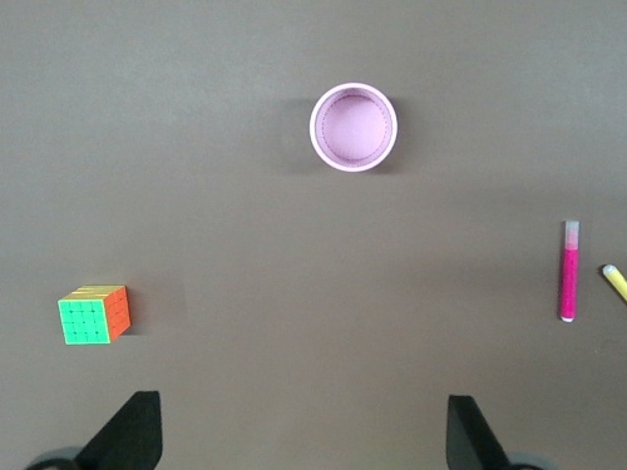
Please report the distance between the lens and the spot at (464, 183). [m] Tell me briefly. The spot at (464, 183) sits 0.596 m from the camera.
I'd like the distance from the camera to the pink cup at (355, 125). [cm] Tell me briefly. From where the picture was taken, the pink cup at (355, 125) is about 59.0 cm away.
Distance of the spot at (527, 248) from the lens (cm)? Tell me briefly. The depth of the spot at (527, 248) is 60.6 cm.
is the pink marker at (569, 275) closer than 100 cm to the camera Yes
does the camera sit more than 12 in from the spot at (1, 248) Yes
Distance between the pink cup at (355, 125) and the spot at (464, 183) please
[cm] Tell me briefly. The distance separating the pink cup at (355, 125) and the spot at (464, 183) is roughly 15.3 cm.
